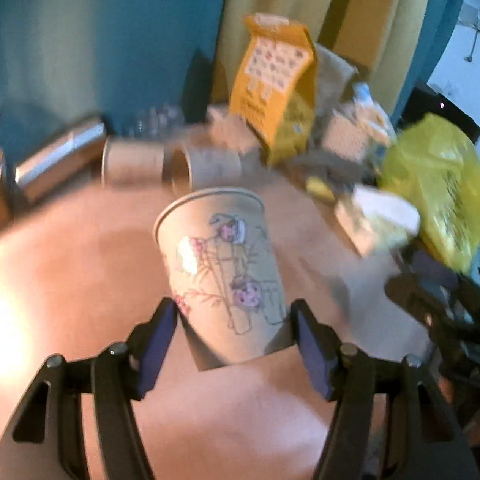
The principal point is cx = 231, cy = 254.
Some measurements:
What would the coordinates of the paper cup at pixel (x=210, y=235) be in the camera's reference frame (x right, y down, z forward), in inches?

-0.4, -0.2, 4.3

